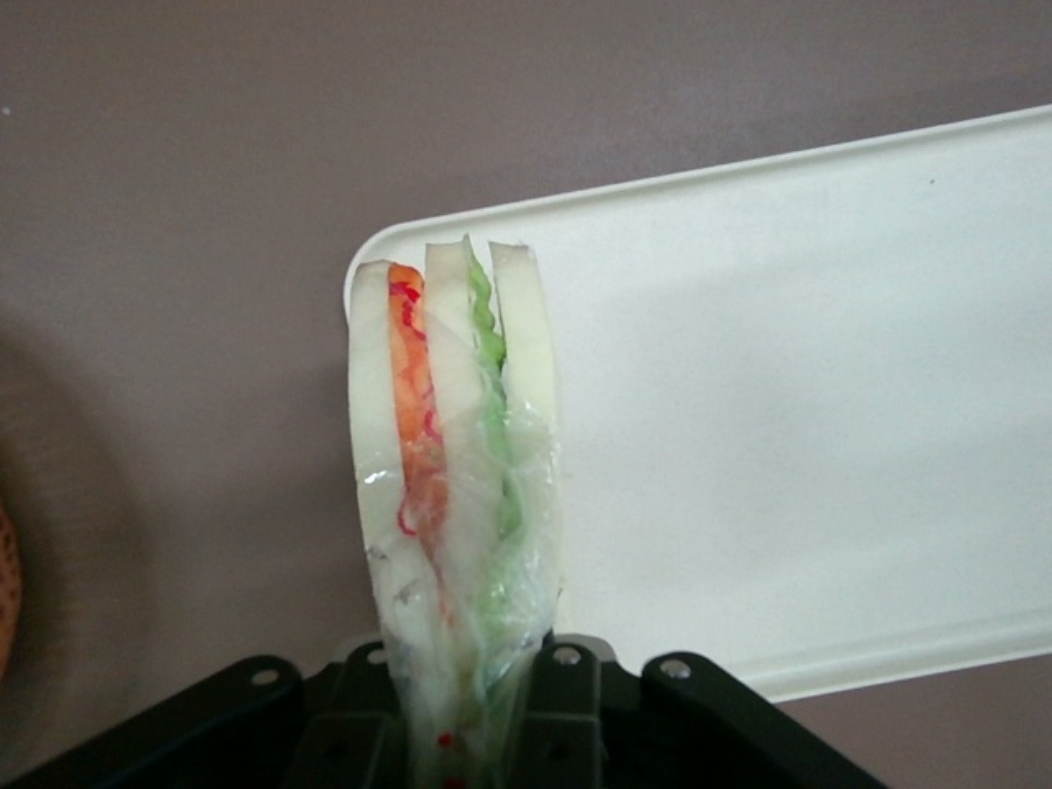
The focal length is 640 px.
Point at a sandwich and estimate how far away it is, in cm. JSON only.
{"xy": [452, 475], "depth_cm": 12.4}
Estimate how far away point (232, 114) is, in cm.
29.4
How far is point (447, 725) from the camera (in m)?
0.107
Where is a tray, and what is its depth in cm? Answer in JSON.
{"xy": [791, 411], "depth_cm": 31.4}
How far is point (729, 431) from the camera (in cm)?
31.5
